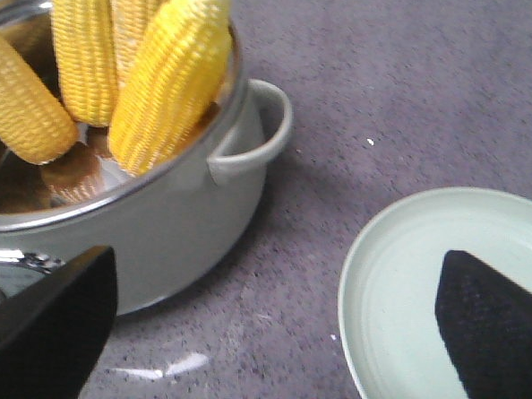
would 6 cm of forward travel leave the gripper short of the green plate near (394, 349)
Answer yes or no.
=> Yes.
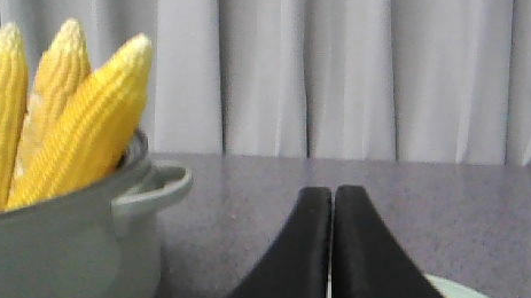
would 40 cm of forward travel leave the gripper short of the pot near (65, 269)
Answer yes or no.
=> No.
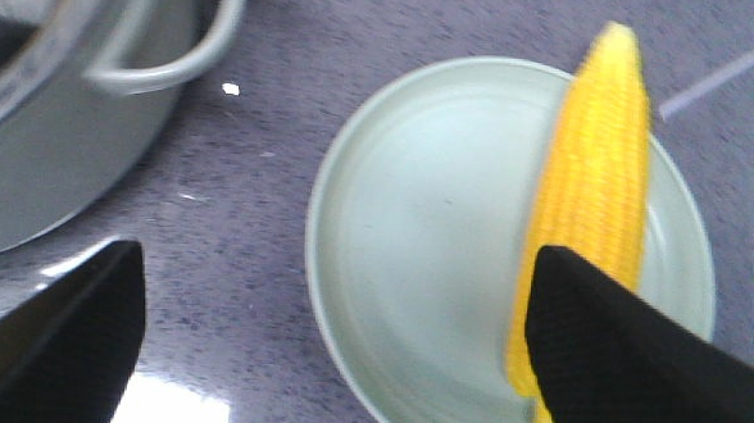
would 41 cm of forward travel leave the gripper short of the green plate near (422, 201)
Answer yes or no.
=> No.
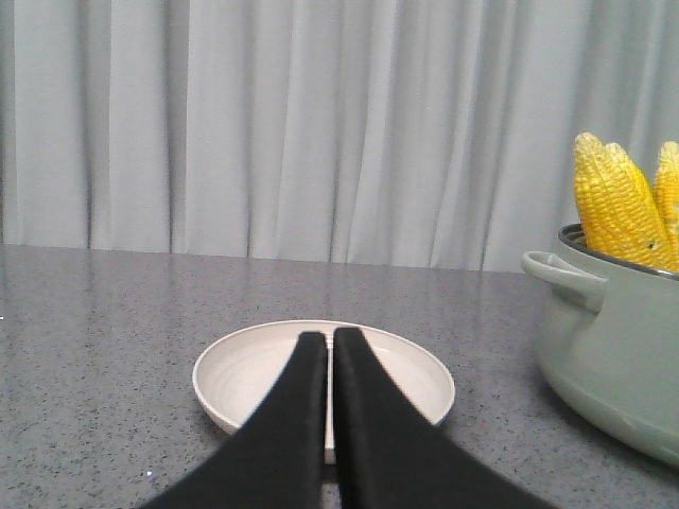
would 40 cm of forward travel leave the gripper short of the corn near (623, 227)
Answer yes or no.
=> No.
